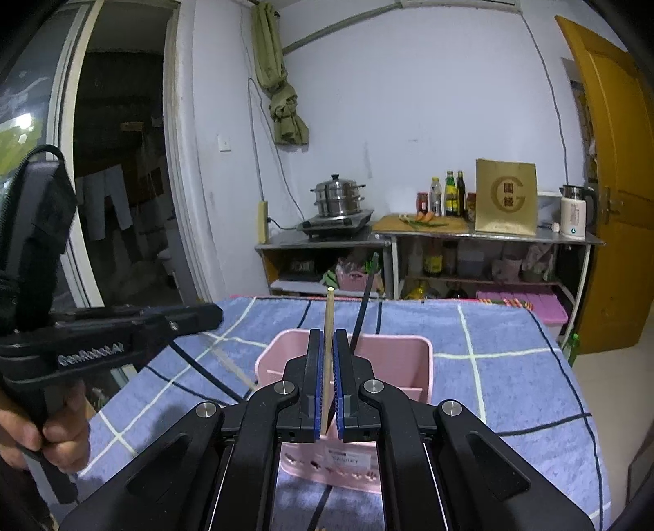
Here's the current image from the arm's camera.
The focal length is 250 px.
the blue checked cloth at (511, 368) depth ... 286 mm
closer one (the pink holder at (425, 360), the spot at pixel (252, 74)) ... the pink holder at (425, 360)
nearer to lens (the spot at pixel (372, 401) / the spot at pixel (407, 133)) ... the spot at pixel (372, 401)
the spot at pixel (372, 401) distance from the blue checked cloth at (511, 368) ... 359 mm
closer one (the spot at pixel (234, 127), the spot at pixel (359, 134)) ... the spot at pixel (234, 127)
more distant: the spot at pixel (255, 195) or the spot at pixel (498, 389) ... the spot at pixel (255, 195)
